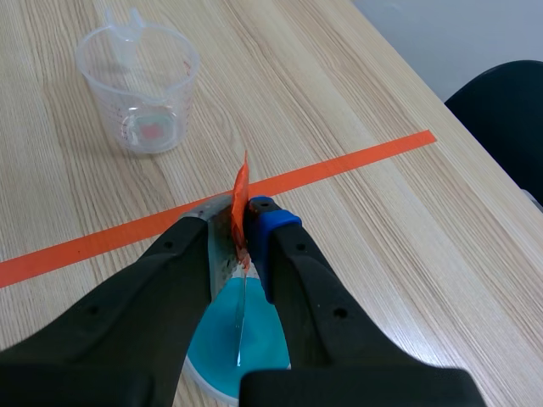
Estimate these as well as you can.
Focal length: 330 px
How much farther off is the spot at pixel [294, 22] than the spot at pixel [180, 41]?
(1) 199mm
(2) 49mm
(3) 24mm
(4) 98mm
1
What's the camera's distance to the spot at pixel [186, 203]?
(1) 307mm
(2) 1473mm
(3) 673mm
1
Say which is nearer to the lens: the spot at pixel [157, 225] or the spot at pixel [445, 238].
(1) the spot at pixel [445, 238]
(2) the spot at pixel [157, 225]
2
